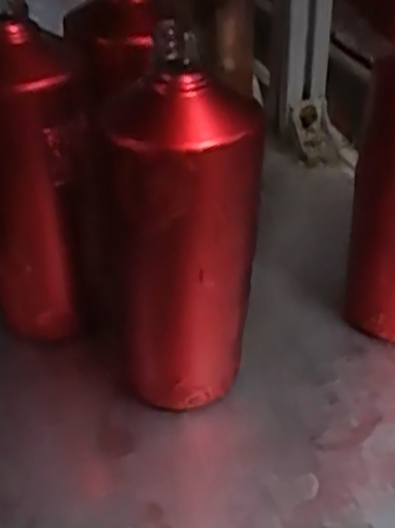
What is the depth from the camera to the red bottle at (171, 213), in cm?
41.6
